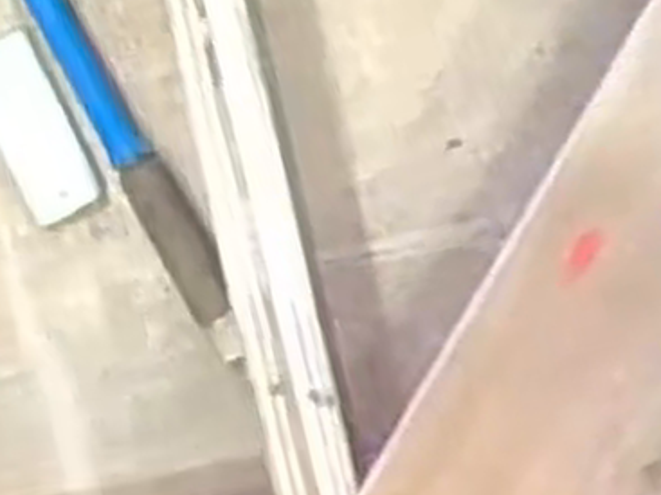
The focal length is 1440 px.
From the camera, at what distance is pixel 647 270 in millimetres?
630

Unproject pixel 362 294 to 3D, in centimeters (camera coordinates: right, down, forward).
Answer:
(1.7, 2.5, 79.4)

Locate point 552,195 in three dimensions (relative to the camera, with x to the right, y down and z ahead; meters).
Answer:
(0.093, -0.022, 0.623)

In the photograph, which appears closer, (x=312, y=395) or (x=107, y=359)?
(x=312, y=395)

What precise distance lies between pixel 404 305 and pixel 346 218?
2.23 inches

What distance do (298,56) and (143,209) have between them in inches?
4.61

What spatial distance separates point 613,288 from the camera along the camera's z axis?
2.070 feet

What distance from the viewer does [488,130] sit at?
0.786 metres

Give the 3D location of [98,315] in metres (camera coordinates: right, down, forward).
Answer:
(-0.129, 0.038, 0.801)

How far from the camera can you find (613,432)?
2.114 feet

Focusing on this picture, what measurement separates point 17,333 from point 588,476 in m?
0.324

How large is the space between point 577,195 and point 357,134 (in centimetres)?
18.8

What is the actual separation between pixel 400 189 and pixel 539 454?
19.3cm

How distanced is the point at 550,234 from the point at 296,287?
4.42 inches

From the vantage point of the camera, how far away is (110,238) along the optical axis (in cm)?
79.5

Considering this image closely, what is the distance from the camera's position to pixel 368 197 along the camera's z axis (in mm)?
788

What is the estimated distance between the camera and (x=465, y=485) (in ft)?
2.138

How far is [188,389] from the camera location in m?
0.811

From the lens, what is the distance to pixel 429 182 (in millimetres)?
790
